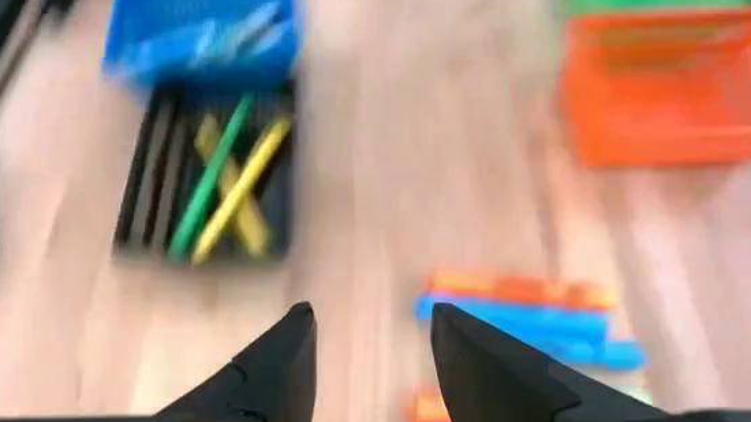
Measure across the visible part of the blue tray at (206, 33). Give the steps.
True span ≈ 14.9 cm
Edges: (107, 42), (299, 42)
Apparent span = 299 - 107 = 192 px
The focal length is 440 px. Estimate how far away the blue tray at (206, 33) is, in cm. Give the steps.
Distance = focal length · true span / apparent span = 440 · 14.9 / 192 = 34.1 cm
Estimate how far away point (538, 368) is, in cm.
7.1
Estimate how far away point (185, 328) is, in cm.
30.5
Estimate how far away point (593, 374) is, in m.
0.275
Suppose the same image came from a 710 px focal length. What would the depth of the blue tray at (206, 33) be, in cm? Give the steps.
Distance = focal length · true span / apparent span = 710 · 14.9 / 192 = 55.1 cm
